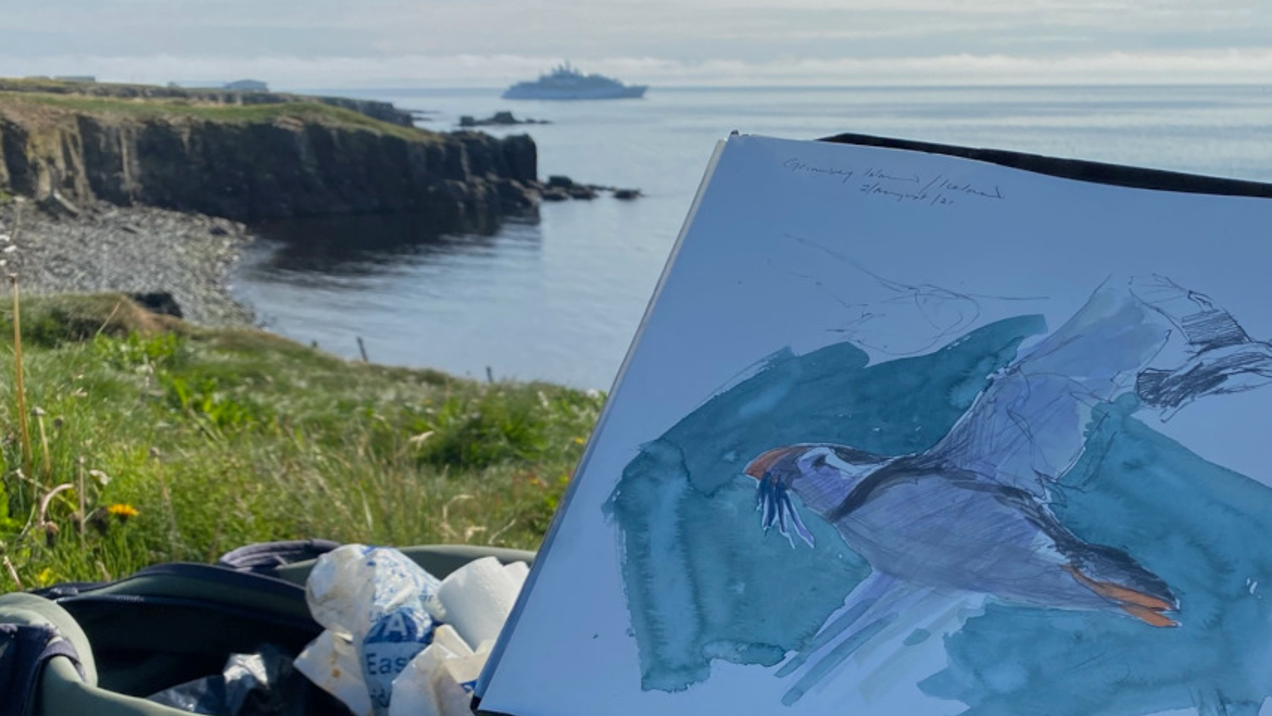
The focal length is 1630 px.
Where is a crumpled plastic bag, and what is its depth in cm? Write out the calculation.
Pixel: (367, 625)
Edges: (351, 710), (382, 546)
Span in the image = sqrt((382 - 351)^2 + (710 - 546)^2) = 167 px
Real span: about 7.4 cm
Distance from the camera = focal length * real span / span in the image = 1630 * 7.4 / 167 = 72.2 cm
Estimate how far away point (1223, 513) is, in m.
0.51
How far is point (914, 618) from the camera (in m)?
0.52
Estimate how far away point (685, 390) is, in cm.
59.0
